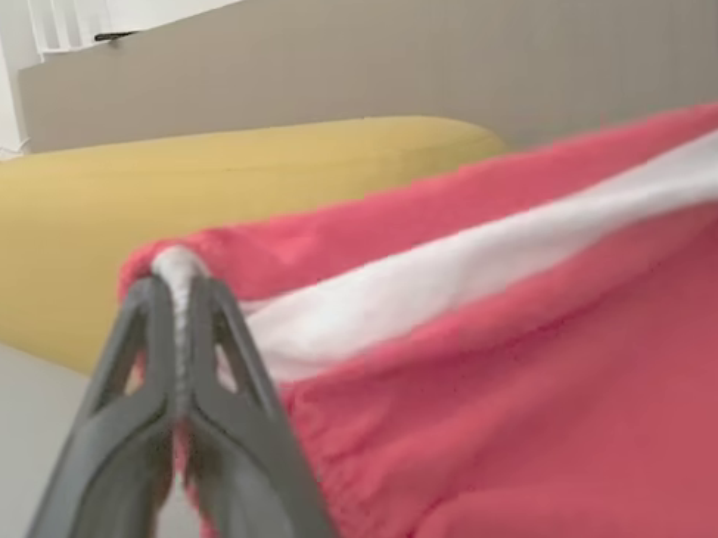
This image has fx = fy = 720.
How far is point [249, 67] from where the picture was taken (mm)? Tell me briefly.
Relative to the camera, point [249, 67] sits at a depth of 1200 mm.
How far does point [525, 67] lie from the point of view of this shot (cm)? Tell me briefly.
The camera sees point [525, 67] at a depth of 93.9 cm.
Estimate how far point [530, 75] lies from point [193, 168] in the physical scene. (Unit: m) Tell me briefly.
Point [193, 168] and point [530, 75] sit about 0.428 m from each other.
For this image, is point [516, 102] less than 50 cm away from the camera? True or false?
false
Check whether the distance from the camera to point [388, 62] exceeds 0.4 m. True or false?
true
